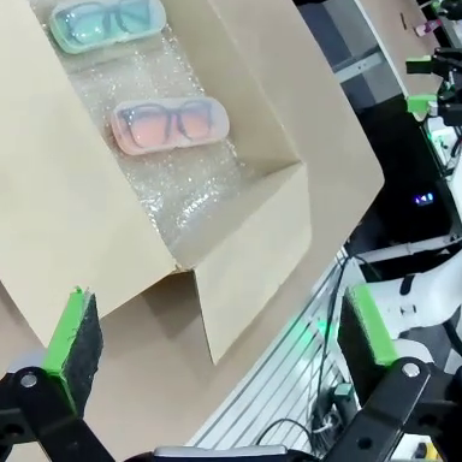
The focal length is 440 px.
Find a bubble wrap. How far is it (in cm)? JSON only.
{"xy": [179, 184], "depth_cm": 51.5}
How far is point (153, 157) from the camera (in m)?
0.501
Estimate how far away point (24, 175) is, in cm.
32.6
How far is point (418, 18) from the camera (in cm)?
236.1
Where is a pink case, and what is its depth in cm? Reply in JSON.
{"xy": [152, 125], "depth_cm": 48.5}
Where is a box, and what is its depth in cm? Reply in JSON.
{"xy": [53, 214], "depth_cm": 33.1}
